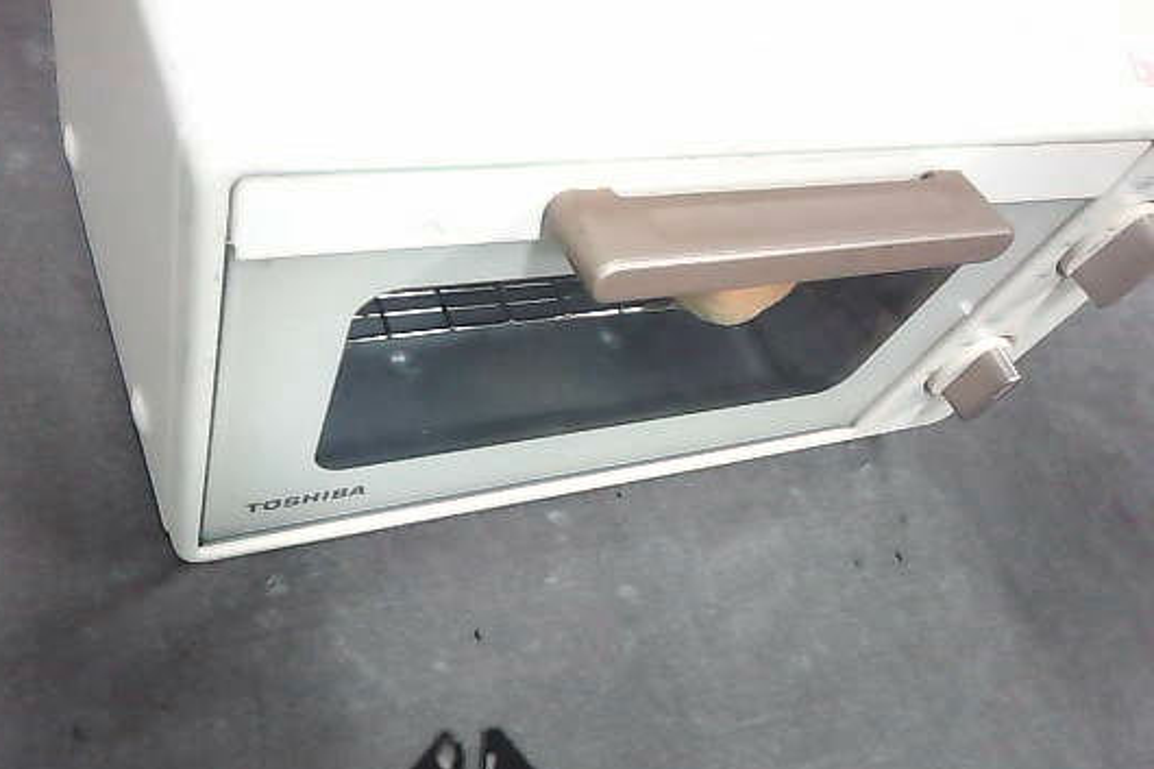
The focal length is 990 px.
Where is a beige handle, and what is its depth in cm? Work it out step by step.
Location: (634, 249)
Opposite edges: (776, 191), (781, 285)
Span in pixels = √((781 − 776)² + (285 − 191)²) = 94 px
True span ≈ 2.3 cm
Distance = focal length × true span / span in pixels = 990 × 2.3 / 94 = 24.2 cm
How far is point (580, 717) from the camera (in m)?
0.38
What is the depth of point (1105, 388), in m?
0.58
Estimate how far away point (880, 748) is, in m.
0.41
